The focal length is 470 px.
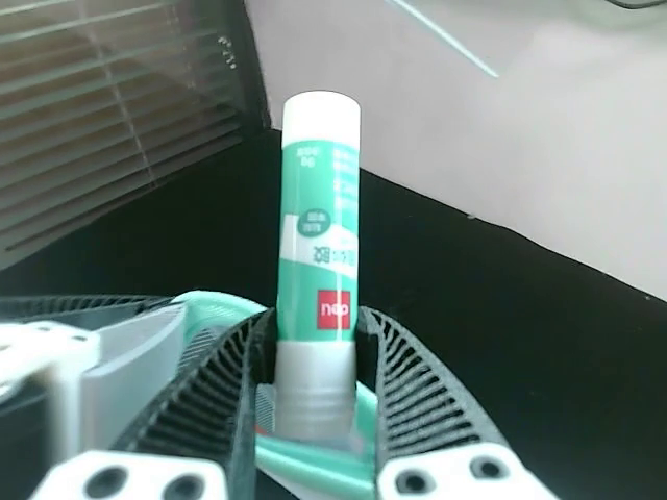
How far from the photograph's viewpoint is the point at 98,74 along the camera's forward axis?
526mm

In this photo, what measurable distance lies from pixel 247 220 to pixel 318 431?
47.4 centimetres

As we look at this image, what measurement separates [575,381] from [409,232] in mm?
230

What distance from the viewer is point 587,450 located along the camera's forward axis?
334 mm

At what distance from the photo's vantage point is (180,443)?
86 millimetres

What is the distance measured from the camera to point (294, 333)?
0.129m

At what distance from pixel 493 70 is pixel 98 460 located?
418 mm

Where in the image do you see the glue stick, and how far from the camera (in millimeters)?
[318, 271], 130 millimeters

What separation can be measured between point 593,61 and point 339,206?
30.8 cm

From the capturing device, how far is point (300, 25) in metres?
0.537

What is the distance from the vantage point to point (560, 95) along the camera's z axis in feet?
1.248

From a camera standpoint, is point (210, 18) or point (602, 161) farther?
point (210, 18)

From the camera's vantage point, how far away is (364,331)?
0.127m

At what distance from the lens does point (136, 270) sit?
52.6cm

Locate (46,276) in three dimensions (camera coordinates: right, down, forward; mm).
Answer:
(-335, 29, 528)

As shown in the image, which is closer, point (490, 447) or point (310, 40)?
point (490, 447)

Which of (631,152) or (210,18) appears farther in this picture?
(210,18)

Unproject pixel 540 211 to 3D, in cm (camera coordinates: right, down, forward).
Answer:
(19.4, -3.8, 46.9)
